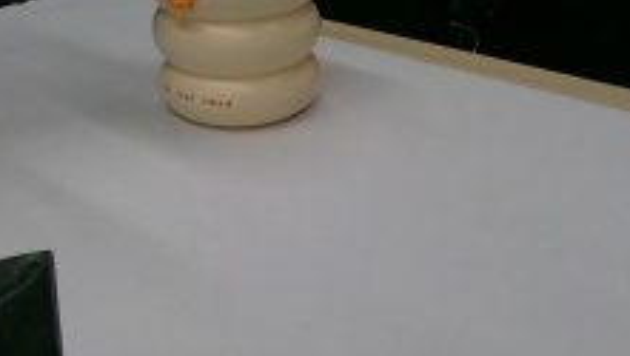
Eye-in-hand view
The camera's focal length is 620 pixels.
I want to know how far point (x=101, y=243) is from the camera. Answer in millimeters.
287 millimeters.
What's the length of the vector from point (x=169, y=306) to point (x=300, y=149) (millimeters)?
142 millimeters.
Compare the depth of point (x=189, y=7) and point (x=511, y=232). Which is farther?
Point (x=189, y=7).
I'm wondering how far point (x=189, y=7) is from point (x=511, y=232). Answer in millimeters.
205 millimeters.
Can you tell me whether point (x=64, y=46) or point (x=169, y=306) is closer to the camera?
Point (x=169, y=306).
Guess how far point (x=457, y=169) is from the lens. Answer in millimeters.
343 millimeters.
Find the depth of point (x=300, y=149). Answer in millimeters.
363 millimeters.
